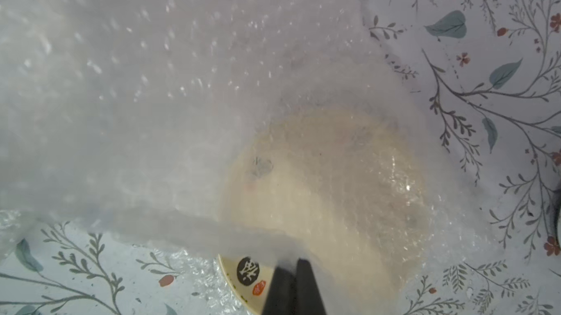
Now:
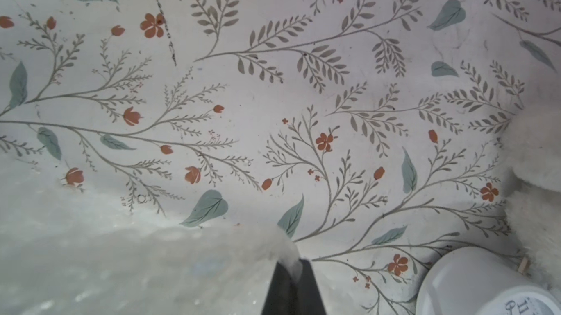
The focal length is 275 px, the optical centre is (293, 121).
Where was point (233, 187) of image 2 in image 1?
[477, 19]
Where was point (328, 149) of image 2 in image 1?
[556, 30]
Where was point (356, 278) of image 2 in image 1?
[527, 151]
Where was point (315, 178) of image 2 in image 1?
[537, 48]
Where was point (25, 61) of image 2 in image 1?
out of view
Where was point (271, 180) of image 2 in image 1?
[506, 30]
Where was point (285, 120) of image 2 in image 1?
out of view
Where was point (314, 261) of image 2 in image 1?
[505, 119]
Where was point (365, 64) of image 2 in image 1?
out of view
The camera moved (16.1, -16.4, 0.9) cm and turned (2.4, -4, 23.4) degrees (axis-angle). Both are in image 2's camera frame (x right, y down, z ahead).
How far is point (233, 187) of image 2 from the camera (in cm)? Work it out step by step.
Match in image 1: (477, 19)
Lens distortion: small, but non-square pixels can throw off triangulation
Estimated depth ≈ 19.9 cm
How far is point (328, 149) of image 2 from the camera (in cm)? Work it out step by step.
Match in image 1: (556, 30)
Lens distortion: small, but non-square pixels can throw off triangulation
Estimated depth ≈ 20.6 cm
